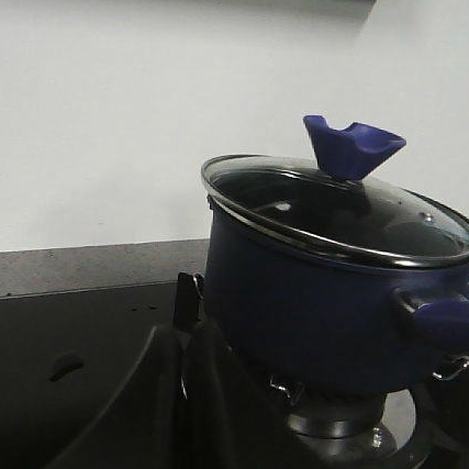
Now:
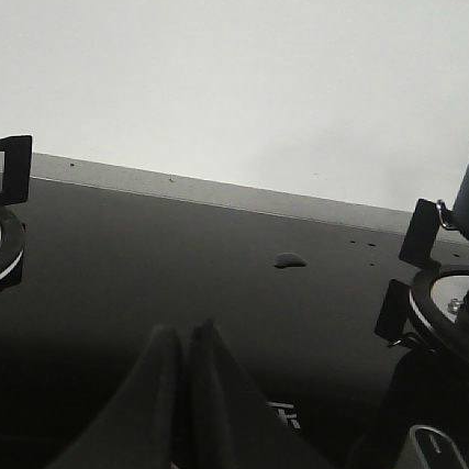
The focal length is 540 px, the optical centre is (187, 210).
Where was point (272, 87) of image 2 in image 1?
[35, 149]
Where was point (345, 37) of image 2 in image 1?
[100, 92]
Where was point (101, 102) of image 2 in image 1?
out of view
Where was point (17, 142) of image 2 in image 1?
out of view
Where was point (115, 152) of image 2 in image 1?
out of view
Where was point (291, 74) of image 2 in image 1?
[52, 134]
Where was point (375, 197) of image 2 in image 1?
[161, 233]
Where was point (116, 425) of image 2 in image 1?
on the gripper
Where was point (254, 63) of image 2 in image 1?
[9, 129]
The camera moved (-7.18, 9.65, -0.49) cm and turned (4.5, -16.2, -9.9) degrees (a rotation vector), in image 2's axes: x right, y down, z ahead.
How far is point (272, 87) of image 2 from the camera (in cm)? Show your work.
In image 1: (35, 149)
Lens distortion: small
With the camera's turn undone = (35, 149) rotated by (-4.5, 16.2, 9.9) degrees = (200, 182)
Shift in y = 182 - 87 = 95 px
Pixels from centre = 182 - 210 = -28 px
Depth = (focal length × move down - pixels from centre × move ahead) / shift = (540 × 9.65 - (-28) × (-0.49)) / 95 = (5211 - 13.72) / 95 = 5197.28 / 95 = 54.7 cm
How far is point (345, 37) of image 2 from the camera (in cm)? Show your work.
In image 1: (100, 92)
Lens distortion: small
With the camera's turn undone = (100, 92) rotated by (-4.5, 16.2, 9.9) degrees = (271, 136)
Shift in y = 136 - 37 = 99 px
Pixels from centre = 136 - 210 = -74 px
Depth = (focal length × move down - pixels from centre × move ahead) / shift = (540 × 9.65 - (-74) × (-0.49)) / 99 = (5211 - 36.26) / 99 = 5174.74 / 99 = 52.3 cm
